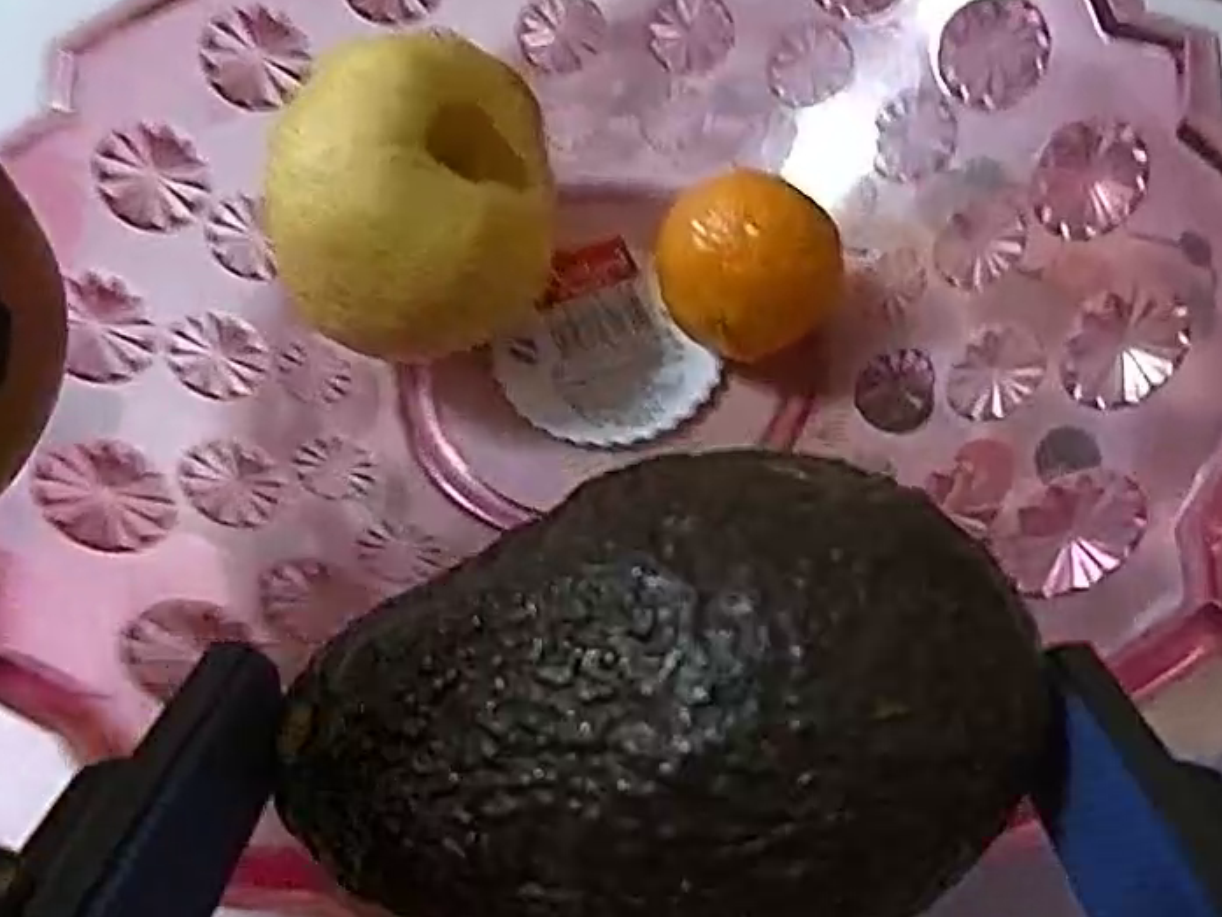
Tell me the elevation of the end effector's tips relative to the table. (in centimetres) 8.6 cm.
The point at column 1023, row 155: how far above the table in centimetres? 3.5 cm.
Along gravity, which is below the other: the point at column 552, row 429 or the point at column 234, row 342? The point at column 552, row 429.
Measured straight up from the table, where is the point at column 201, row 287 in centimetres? 2.9 cm.
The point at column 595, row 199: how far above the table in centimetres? 0.0 cm.
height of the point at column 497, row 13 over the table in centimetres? 3.0 cm.
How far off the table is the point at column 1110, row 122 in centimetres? 5.1 cm.
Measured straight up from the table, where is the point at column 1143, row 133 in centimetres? 5.5 cm.
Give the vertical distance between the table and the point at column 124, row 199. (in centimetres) 4.6 cm.
